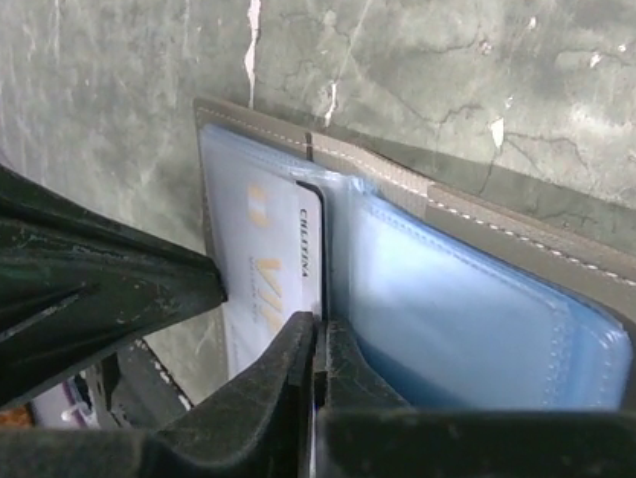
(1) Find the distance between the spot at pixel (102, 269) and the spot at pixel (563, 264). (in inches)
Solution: 4.9 inches
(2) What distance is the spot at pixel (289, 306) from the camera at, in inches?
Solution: 6.3 inches
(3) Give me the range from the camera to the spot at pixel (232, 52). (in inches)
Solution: 6.9 inches
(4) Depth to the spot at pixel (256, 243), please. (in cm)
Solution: 16.7 centimetres
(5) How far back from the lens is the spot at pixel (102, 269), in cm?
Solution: 16.9 centimetres
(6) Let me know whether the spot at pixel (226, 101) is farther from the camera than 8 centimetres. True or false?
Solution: true
